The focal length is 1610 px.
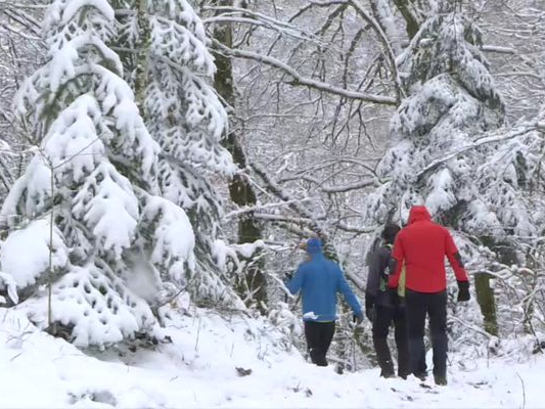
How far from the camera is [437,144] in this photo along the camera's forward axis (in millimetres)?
30316

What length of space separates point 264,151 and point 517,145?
20.1m

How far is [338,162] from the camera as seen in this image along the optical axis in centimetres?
3839

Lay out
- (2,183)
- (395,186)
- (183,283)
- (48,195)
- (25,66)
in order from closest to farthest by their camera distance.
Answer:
(48,195), (183,283), (2,183), (25,66), (395,186)

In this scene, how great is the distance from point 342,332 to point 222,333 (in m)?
15.4

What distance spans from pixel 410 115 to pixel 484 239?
2794mm

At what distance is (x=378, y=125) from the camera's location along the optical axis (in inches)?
1898

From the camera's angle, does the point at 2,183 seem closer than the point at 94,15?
No

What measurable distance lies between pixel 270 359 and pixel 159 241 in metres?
2.72

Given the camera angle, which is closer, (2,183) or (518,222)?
(2,183)

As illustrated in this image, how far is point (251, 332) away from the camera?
18.1 meters

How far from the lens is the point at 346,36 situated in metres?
41.2

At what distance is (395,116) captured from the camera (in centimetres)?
3178

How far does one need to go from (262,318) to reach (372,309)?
7.86 ft

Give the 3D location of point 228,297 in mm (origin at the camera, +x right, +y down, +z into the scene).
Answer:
(-500, 1053, 18279)

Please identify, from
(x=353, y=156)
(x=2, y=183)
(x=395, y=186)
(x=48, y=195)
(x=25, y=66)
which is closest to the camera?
(x=48, y=195)

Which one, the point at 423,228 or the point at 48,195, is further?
the point at 423,228

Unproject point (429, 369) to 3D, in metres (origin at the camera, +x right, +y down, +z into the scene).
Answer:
(2.02, 2.12, 20.61)

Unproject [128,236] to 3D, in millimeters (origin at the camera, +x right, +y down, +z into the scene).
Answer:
(-1212, 271, 13501)

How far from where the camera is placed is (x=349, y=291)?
1887 centimetres

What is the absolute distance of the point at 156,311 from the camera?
15.6 meters

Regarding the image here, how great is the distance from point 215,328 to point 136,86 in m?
2.82

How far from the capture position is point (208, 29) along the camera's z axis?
2749cm
